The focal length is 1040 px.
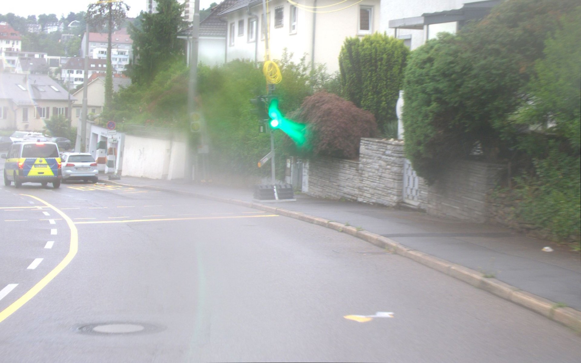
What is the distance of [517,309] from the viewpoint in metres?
10.1

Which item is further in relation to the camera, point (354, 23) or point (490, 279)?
point (354, 23)

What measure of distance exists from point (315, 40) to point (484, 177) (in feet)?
95.1

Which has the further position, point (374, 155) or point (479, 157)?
point (374, 155)

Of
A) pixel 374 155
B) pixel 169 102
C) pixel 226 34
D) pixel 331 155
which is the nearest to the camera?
pixel 374 155

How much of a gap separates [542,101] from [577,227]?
2.39m

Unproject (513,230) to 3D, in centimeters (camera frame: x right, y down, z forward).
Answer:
(401, 93, 1850)

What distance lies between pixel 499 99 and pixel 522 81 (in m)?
0.62

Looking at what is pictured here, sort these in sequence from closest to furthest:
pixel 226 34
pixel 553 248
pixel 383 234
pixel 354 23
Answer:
pixel 553 248, pixel 383 234, pixel 354 23, pixel 226 34

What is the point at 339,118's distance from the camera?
93.6ft

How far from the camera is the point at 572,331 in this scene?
29.3 ft

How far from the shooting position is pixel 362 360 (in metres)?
7.73

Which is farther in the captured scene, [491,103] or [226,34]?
[226,34]

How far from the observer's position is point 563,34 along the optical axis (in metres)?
17.9

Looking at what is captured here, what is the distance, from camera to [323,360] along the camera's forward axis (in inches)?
302

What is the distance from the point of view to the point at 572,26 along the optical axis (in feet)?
56.3

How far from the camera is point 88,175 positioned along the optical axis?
160ft

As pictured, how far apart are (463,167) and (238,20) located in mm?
47007

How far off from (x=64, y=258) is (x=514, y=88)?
27.0ft

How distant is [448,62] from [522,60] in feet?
5.95

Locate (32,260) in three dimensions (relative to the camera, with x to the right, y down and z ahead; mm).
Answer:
(-3811, 1216, 15406)

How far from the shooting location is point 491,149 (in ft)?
67.7

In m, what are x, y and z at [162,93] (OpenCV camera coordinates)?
(-8.27, -5.49, 68.29)
